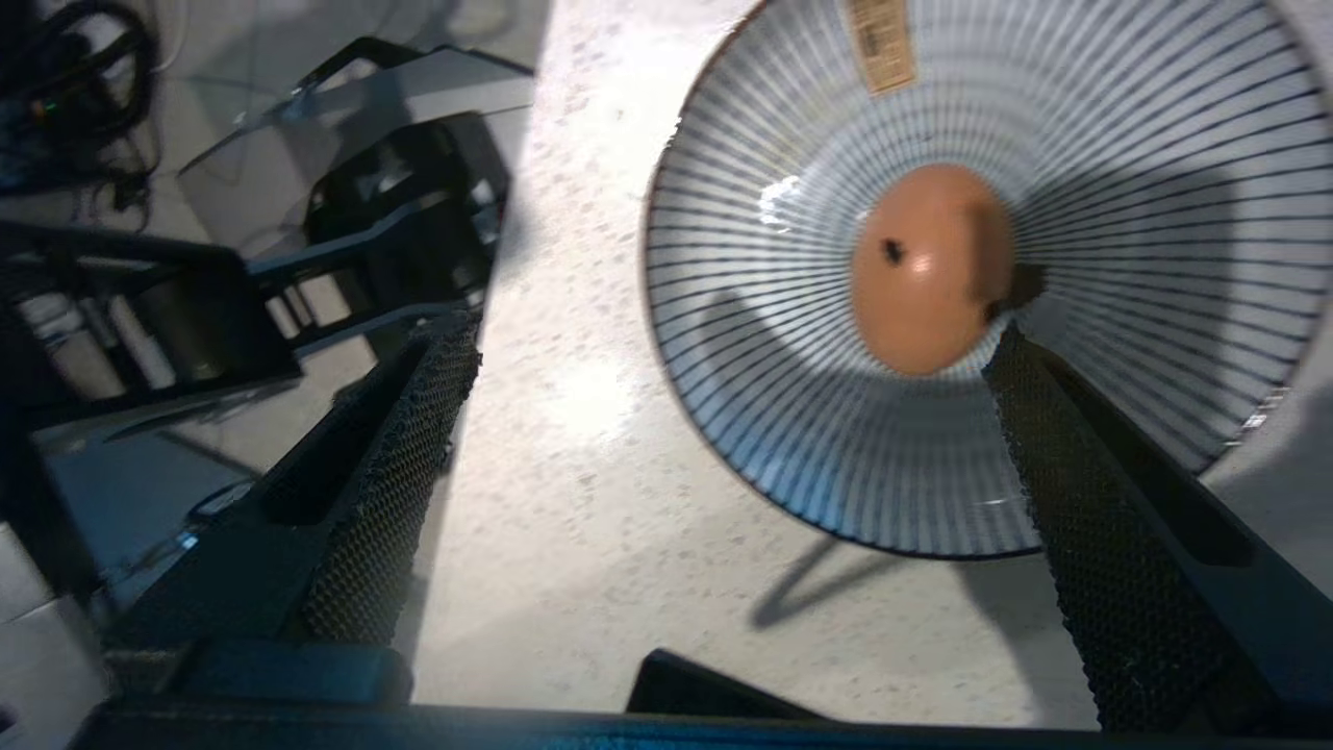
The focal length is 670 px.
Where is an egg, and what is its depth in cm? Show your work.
Location: (930, 267)
Endpoints: (870, 352), (989, 185)
Size in pixels = √((989 − 870)² + (352 − 185)²) = 205 px
Real size ≈ 5.2 cm
Distance from the camera = focal length × real size ÷ size in pixels = 670 × 5.2 ÷ 205 = 17.0 cm
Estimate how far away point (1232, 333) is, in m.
0.17
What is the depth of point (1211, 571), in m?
0.07
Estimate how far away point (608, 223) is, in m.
0.24
